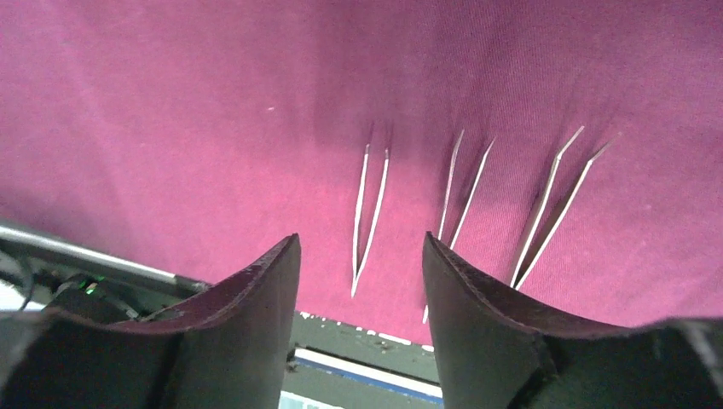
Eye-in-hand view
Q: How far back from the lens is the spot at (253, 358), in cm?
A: 9.1 centimetres, roughly.
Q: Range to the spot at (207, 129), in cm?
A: 16.6 centimetres.
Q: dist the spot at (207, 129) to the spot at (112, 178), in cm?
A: The distance is about 7.9 centimetres.
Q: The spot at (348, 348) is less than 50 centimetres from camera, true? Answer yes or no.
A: Yes.
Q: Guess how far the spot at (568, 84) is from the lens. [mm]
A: That's 120 millimetres.
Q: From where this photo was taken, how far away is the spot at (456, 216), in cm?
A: It's roughly 16.3 centimetres from the lens.
